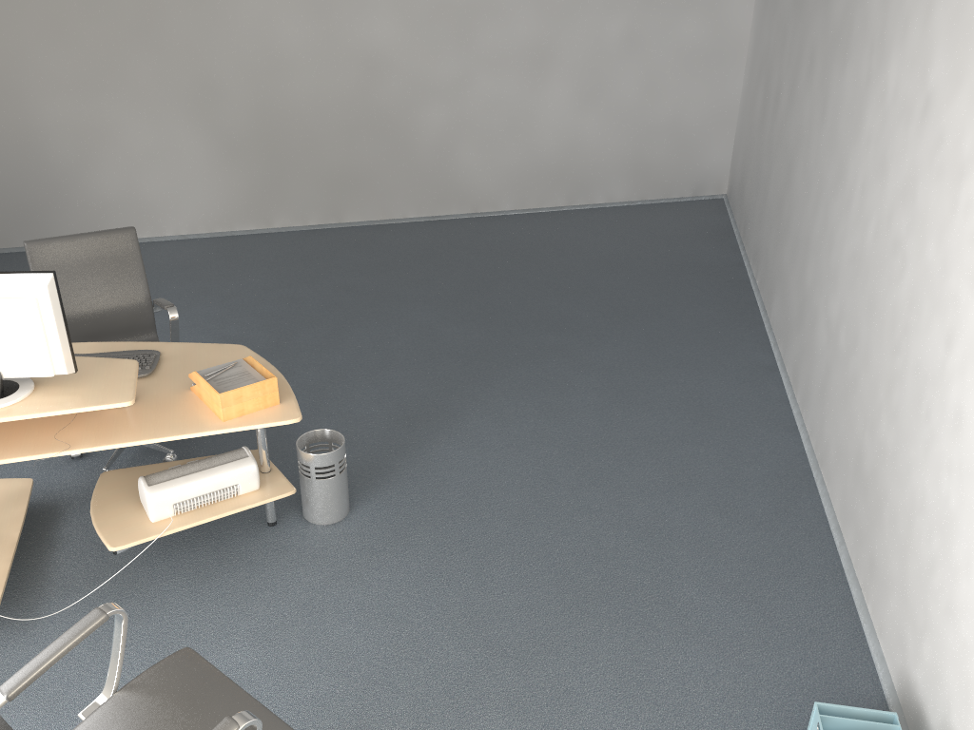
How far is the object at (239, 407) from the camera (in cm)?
322.2
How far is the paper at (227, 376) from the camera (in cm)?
320.5
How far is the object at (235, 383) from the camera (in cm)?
319.7
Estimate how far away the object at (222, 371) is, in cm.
327.3
